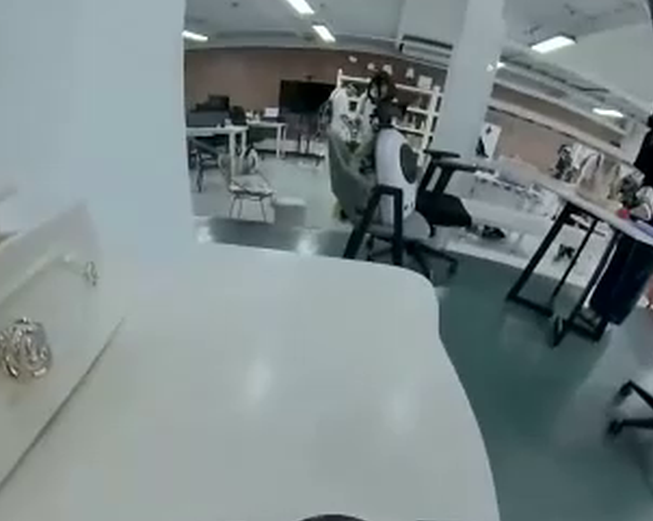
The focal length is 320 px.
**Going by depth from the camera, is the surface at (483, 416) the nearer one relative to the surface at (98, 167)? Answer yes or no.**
No.

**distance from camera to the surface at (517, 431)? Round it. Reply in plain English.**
The range from the camera to the surface at (517, 431) is 97 cm.

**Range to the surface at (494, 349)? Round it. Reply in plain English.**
The image puts the surface at (494, 349) at a depth of 140 cm.

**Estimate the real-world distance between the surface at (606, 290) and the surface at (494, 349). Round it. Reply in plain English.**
The estimated distance from the surface at (494, 349) to the surface at (606, 290) is 85 cm.

